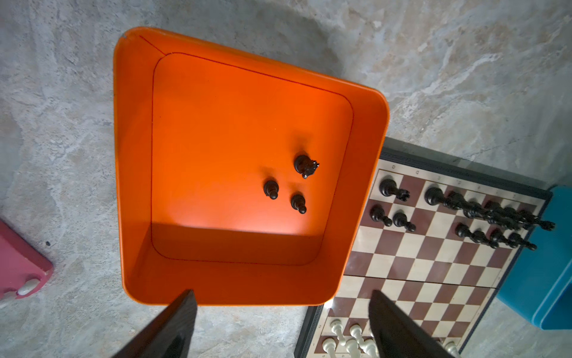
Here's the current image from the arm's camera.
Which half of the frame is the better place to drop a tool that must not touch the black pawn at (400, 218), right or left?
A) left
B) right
A
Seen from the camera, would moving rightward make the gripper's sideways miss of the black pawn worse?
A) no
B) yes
A
